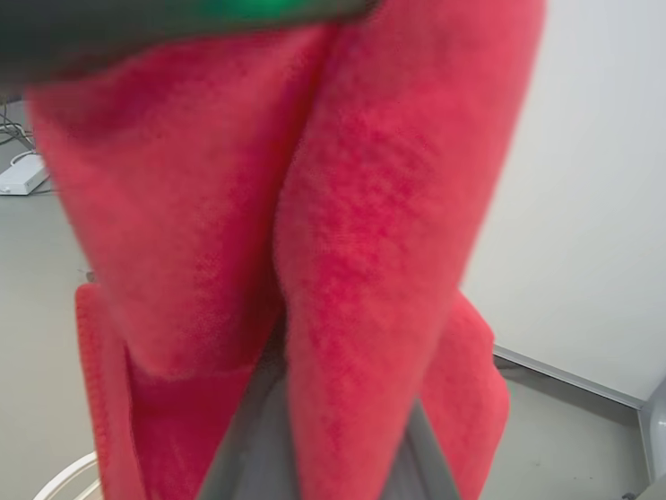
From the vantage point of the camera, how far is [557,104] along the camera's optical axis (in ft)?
1.718

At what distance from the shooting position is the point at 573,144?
0.535 meters

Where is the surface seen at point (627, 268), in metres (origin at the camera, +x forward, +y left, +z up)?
(0.576, -0.391, -0.025)

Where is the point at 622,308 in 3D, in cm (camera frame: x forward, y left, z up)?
(60.2, -40.3, -8.1)

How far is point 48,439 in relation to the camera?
59.4cm

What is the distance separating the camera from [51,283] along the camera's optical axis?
85.4 centimetres

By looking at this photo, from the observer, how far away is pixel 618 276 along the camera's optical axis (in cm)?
58.4

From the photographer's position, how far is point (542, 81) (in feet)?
1.707

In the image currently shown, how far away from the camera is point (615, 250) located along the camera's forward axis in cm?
57.0

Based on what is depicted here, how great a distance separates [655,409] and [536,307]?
0.232 m

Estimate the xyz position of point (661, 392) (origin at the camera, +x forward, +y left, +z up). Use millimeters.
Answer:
(631, -486, -211)

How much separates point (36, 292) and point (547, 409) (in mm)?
949

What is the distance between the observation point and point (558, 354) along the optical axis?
68.0 cm

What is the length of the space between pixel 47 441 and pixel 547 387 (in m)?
0.790

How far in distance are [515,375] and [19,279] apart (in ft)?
3.160

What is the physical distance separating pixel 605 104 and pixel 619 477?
0.533 meters

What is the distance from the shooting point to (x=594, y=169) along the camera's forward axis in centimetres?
53.8

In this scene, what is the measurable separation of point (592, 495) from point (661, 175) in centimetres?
44.8
